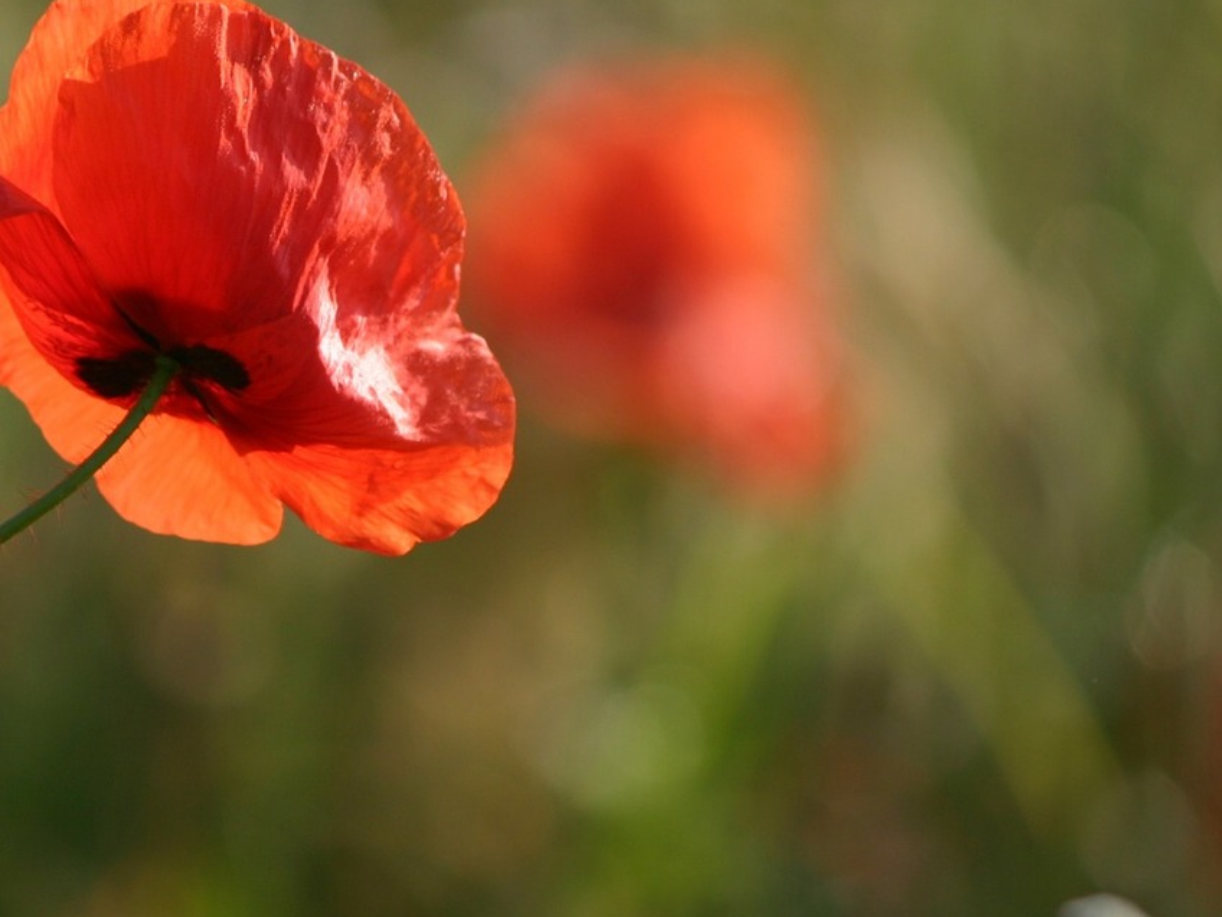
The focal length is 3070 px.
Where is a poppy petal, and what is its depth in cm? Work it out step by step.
Location: (245, 175)
Opposite edges: (61, 108), (456, 253)
Apparent size = √((456 - 61)² + (253 - 108)²) = 421 px
Real size ≈ 4.0 cm
Depth = focal length × real size / apparent size = 3070 × 4.0 / 421 = 29.2 cm
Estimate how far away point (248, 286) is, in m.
0.301
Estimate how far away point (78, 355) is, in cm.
31.4
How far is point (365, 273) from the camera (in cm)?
29.9
